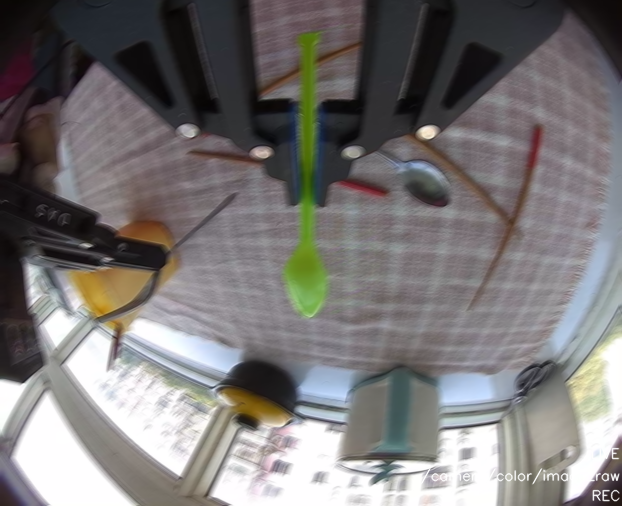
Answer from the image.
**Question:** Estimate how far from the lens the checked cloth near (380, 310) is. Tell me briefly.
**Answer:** 27.5 cm, roughly.

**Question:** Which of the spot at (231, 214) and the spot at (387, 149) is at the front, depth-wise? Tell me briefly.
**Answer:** Closer: the spot at (387, 149)

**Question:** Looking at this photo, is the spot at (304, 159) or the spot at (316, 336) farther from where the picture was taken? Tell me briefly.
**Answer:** I'd go with the spot at (316, 336).

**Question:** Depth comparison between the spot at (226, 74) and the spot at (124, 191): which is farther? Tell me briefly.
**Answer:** It would be the spot at (124, 191).

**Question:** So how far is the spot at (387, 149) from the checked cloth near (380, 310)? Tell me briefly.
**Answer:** Approximately 18.1 cm.

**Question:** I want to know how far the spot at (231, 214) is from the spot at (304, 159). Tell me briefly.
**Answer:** approx 17.7 cm

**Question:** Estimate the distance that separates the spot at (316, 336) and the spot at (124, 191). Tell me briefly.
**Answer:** It comes to 38.8 cm.

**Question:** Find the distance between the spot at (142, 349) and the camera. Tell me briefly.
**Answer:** Looks like 62.6 cm.

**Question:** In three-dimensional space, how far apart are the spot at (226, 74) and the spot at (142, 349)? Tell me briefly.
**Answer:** roughly 87.2 cm

